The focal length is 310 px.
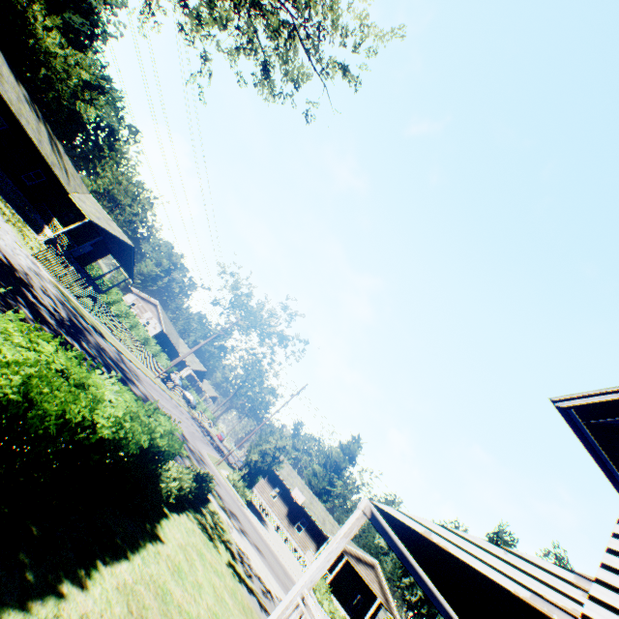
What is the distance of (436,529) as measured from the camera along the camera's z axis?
6199 mm

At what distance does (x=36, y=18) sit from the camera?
43906mm

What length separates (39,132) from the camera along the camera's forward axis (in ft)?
91.9

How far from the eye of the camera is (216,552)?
1110 centimetres

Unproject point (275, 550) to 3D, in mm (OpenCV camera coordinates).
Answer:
(-2845, 19992, 25641)

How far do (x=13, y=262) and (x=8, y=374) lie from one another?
15.0 meters

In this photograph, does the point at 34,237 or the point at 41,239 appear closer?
the point at 34,237

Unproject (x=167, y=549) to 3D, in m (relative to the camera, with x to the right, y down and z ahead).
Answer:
(-3.53, 5.99, 7.71)

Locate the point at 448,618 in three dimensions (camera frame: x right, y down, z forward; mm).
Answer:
(3714, 8268, 8281)

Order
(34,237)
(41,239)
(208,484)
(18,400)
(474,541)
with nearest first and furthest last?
1. (18,400)
2. (474,541)
3. (208,484)
4. (34,237)
5. (41,239)

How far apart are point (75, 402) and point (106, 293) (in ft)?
163

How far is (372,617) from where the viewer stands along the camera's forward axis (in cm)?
3634

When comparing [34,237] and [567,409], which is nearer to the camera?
[567,409]

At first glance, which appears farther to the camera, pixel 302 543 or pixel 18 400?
pixel 302 543

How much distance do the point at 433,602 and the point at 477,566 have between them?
15.5 feet

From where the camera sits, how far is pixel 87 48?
62.2m

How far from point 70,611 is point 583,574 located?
22.2ft

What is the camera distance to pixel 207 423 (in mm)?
70125

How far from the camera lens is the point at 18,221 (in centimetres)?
2375

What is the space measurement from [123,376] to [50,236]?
20.0 metres

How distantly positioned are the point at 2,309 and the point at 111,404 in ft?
24.2

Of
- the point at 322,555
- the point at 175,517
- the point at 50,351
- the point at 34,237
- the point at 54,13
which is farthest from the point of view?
the point at 54,13

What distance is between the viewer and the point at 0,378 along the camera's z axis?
7.71 feet
